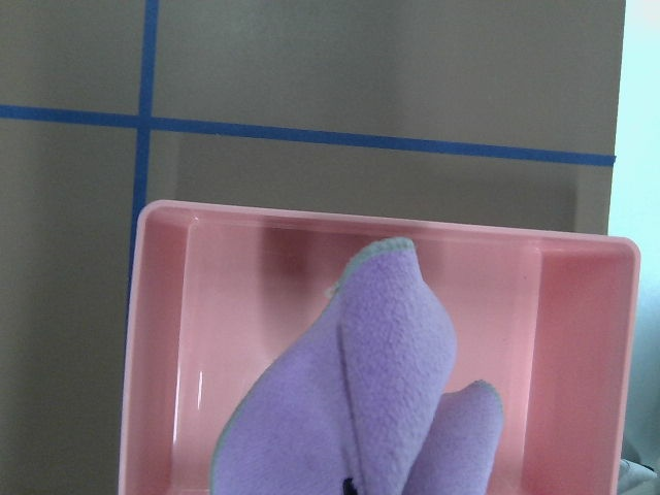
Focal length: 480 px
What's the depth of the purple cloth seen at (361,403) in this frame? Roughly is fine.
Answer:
About 15 cm
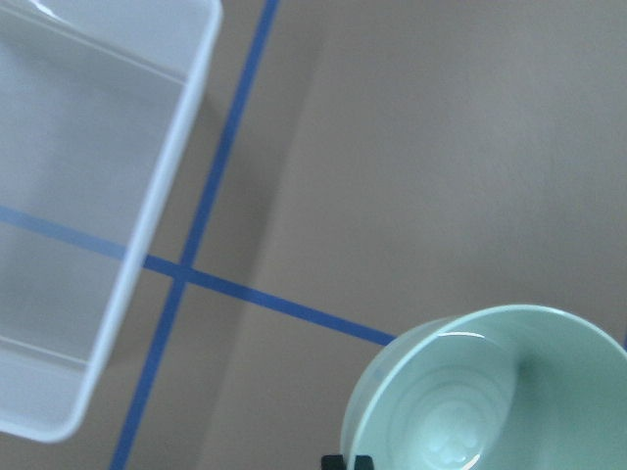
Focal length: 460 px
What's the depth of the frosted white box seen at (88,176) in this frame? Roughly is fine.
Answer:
About 32 cm
